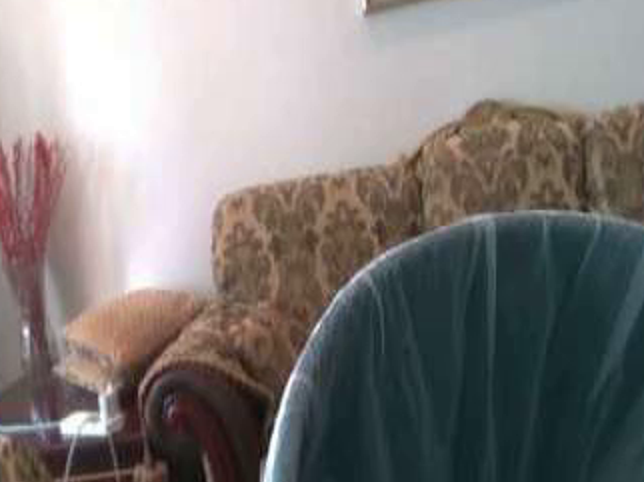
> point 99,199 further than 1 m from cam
yes
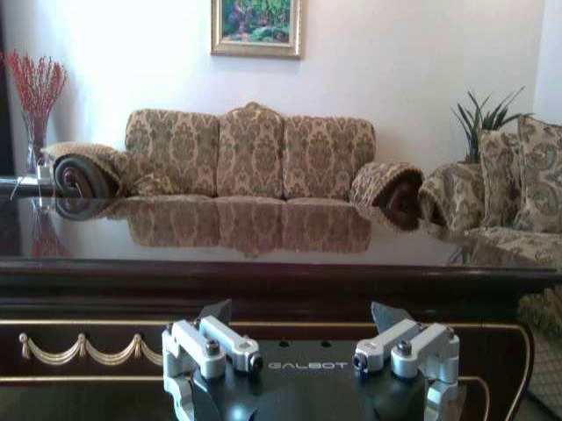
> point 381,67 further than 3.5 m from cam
no
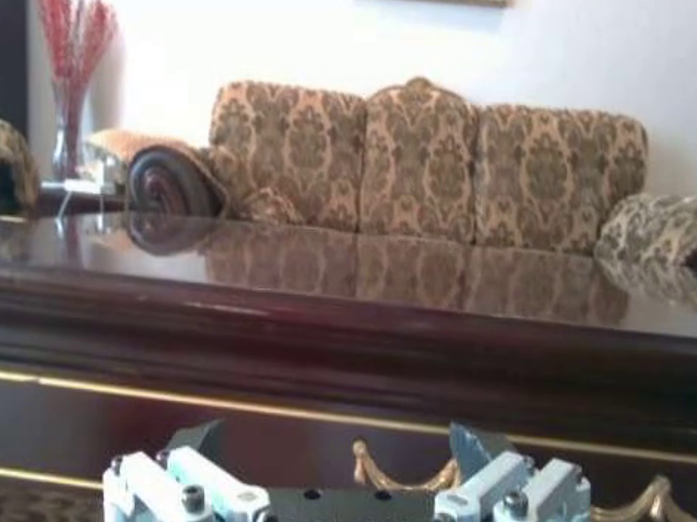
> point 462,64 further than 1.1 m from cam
yes
